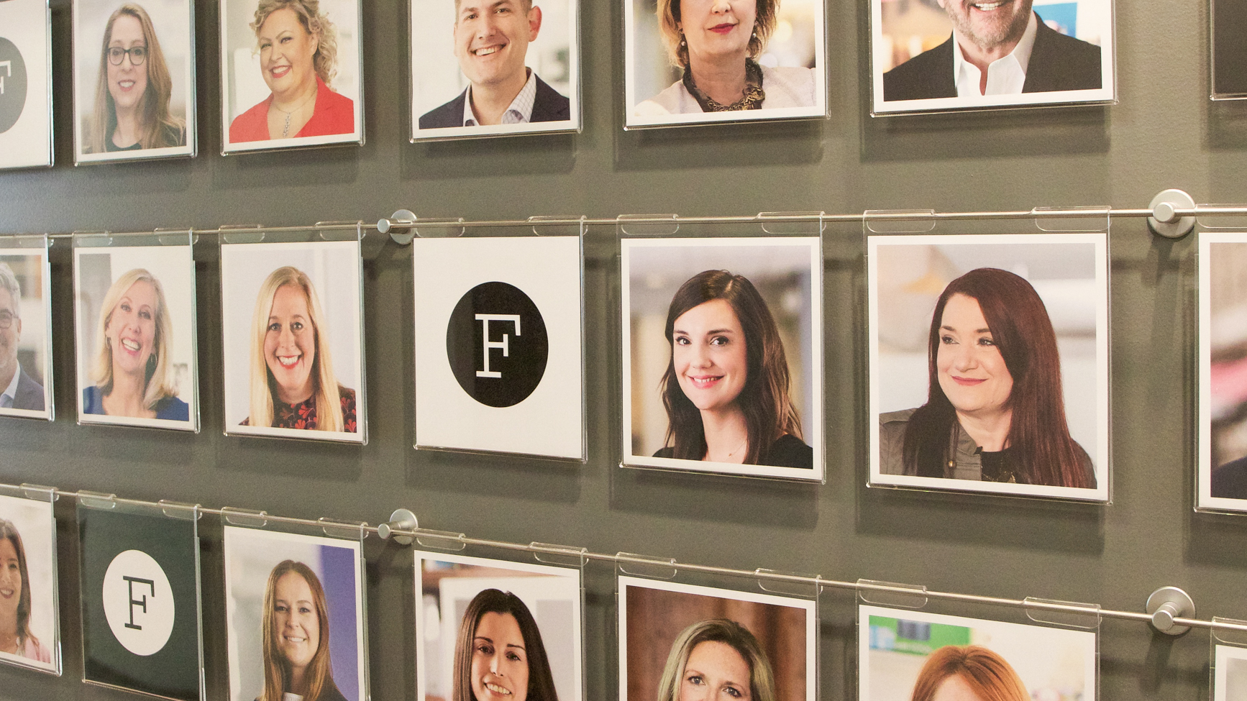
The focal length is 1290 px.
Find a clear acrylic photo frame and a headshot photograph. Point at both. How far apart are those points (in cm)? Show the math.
Clear acrylic photo frame: at (979, 237), depth ≈ 77.2 cm
Headshot photograph: at (991, 363), depth ≈ 77.3 cm
Difference in the image plane ≈ 7.6 cm
Depth difference = 77.3 − 77.2 = 0.1 cm
Total distance = √(difference in the image plane² + depth difference²) = √(7.6² + 0.1²) = 7.6 cm
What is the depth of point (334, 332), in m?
0.963
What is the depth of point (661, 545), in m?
0.876
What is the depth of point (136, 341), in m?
1.043
